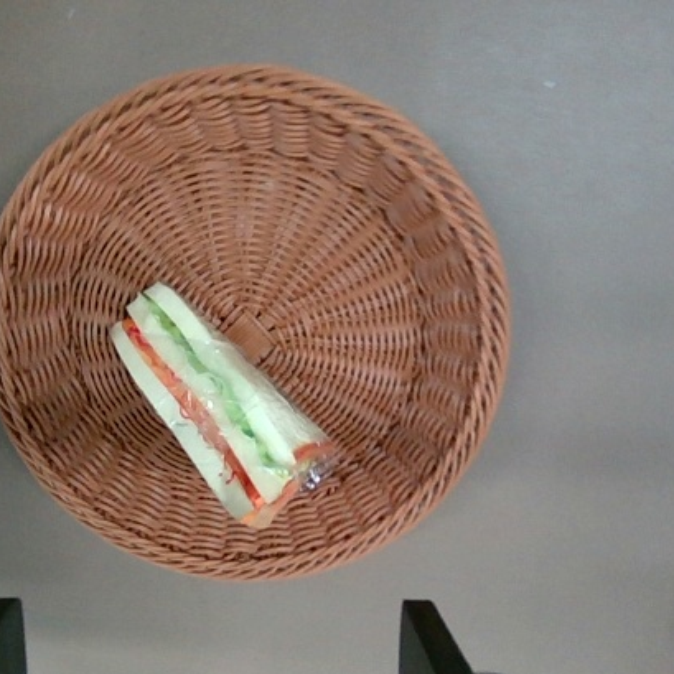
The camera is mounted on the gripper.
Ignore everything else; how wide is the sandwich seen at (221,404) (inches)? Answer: Best guess: 2.2 inches.
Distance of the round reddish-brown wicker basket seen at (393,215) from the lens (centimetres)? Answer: That's 36.1 centimetres.
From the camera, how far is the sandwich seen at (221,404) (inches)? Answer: 12.8 inches.
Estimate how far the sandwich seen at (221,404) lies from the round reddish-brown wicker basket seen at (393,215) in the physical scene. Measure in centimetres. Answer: The distance is about 14.7 centimetres.
